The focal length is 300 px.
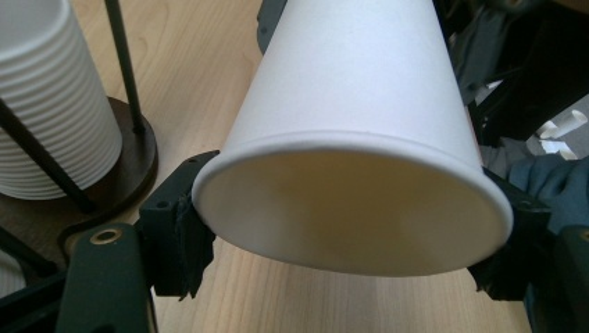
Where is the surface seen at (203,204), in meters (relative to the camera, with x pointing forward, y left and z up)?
(0.071, 0.022, -0.009)

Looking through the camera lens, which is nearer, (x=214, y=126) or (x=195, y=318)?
(x=195, y=318)

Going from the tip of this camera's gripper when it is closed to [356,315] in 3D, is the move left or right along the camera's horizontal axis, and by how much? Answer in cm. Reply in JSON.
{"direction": "right", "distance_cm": 3.0}

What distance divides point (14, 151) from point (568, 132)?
205.2 cm

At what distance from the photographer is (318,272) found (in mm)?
201

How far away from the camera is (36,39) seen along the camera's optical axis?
0.383ft

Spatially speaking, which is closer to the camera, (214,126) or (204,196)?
(204,196)

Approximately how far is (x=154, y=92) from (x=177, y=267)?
0.729ft

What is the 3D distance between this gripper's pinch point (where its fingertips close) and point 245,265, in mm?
105

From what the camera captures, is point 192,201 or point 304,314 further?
point 304,314

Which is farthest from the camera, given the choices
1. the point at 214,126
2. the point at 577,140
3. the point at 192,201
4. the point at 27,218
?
the point at 577,140

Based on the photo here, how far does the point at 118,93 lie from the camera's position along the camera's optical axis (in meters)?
0.245

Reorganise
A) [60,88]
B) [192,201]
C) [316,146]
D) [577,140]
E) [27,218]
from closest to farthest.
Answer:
[316,146], [192,201], [60,88], [27,218], [577,140]

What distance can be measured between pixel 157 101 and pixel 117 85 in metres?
0.037

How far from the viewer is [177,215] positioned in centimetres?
6.8

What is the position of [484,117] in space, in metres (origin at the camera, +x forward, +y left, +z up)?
(0.421, -0.266, 0.070)

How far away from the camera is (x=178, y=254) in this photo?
6.9 cm

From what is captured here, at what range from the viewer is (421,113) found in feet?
0.178

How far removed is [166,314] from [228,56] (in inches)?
9.18

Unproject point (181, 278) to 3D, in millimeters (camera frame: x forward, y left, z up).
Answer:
(71, 27, -27)

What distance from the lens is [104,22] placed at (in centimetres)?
28.7

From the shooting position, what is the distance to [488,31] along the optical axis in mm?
121

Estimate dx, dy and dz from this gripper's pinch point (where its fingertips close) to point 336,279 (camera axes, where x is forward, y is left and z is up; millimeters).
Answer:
(87, -18, -68)

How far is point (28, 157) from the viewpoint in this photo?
0.478 feet

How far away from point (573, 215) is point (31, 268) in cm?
39.7

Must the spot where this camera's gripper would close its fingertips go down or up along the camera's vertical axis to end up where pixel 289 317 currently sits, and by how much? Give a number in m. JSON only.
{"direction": "down", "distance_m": 0.084}

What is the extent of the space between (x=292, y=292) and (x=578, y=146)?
75.86 inches
